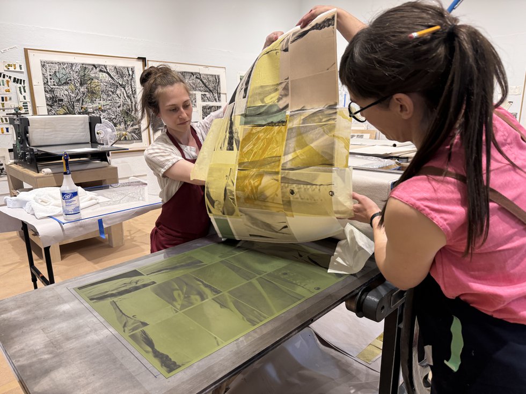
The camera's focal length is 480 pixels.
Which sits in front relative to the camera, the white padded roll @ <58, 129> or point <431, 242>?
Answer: It's point <431, 242>.
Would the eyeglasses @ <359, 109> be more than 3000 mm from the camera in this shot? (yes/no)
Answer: no
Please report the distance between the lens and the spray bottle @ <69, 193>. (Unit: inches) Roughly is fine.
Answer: Close to 87 in.
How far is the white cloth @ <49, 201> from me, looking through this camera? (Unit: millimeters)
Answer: Roughly 2444 mm.
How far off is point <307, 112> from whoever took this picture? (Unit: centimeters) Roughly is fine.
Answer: I'd say 142 cm.
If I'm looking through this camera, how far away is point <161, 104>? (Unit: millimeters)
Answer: Somewhere near 1918 mm.
